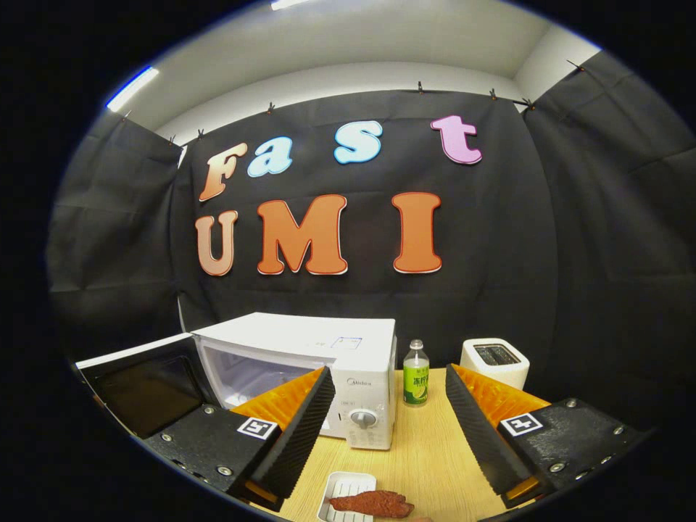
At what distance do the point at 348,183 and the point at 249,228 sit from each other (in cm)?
42.5

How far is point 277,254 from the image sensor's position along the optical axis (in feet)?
2.670

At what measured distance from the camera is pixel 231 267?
86.1 centimetres

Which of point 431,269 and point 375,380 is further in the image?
point 431,269

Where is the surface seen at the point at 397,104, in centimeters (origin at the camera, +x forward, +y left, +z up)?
(76.3, -17.4, 76.0)

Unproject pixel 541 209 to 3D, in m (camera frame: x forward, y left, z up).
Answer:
(0.614, -0.701, 0.226)

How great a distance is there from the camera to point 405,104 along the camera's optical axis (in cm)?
75.6

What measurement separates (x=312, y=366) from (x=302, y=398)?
0.760 feet

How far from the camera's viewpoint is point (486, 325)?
2.098 ft

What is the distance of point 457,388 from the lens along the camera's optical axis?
0.106 metres

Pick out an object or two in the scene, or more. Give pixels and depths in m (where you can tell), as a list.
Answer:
- white rectangular dish [344,489]
- green-labelled bottle [415,373]: 0.437 m
- white toaster [496,360]: 0.344 m
- white microwave oven [326,354]: 0.323 m

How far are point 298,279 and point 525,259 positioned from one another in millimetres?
797

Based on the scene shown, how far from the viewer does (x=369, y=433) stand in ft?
0.910

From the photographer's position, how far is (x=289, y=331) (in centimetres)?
46.0

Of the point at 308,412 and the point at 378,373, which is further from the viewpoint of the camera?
the point at 378,373

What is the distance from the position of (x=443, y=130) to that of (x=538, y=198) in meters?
0.473

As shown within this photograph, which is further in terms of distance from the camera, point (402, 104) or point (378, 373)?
point (402, 104)

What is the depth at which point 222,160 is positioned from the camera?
90.8 centimetres
